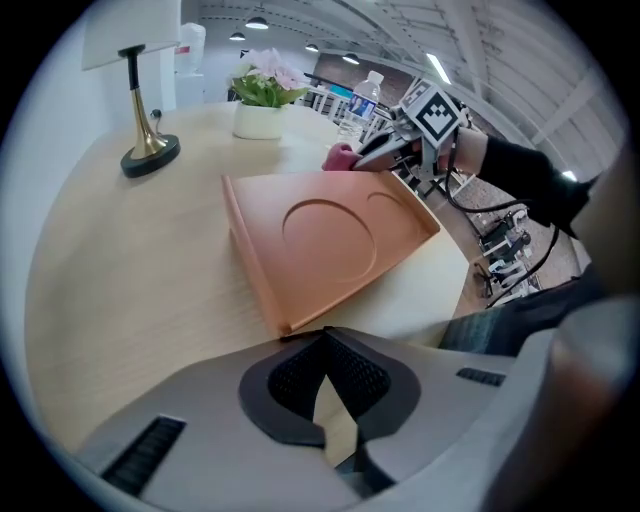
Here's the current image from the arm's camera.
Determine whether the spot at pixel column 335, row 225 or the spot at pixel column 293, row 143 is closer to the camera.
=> the spot at pixel column 335, row 225
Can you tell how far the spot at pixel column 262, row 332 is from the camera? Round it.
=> approx. 13 cm
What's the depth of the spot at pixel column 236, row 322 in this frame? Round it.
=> approx. 13 cm
